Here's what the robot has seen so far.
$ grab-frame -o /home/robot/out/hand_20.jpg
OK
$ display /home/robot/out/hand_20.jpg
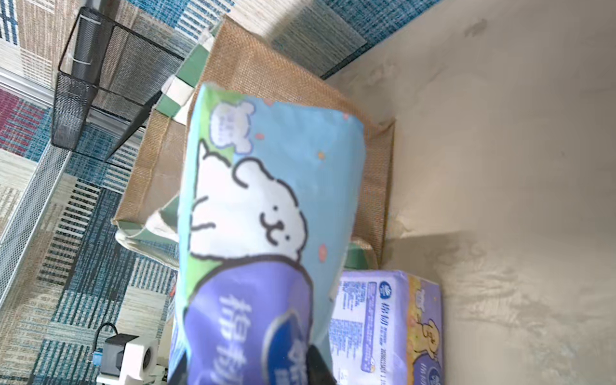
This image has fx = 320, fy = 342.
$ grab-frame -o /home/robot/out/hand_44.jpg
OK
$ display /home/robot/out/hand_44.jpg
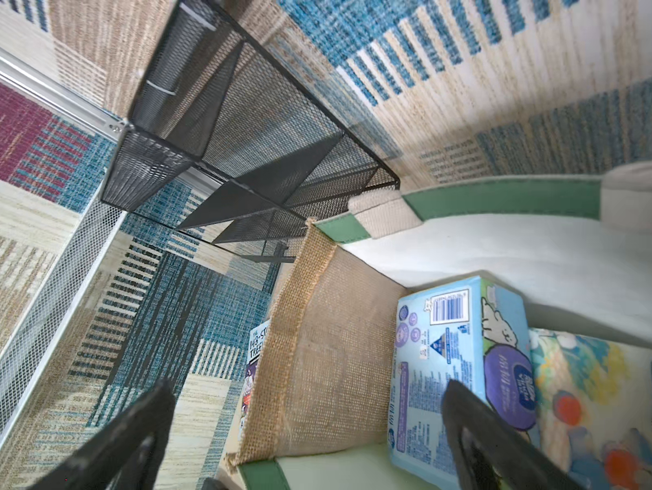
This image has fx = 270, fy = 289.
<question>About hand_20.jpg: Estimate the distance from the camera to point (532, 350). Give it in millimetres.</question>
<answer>258</answer>
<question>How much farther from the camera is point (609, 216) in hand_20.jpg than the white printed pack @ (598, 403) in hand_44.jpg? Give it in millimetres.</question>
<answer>64</answer>
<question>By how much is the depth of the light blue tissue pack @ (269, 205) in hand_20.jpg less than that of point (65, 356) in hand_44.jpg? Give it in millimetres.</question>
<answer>373</answer>
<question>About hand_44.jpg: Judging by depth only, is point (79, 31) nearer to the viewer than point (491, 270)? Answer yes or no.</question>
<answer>no</answer>
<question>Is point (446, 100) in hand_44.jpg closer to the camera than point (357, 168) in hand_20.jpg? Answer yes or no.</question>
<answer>no</answer>
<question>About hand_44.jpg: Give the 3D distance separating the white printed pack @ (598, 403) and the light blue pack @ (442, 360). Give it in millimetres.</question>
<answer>91</answer>
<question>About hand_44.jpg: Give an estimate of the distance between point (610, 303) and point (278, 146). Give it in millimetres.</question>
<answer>399</answer>
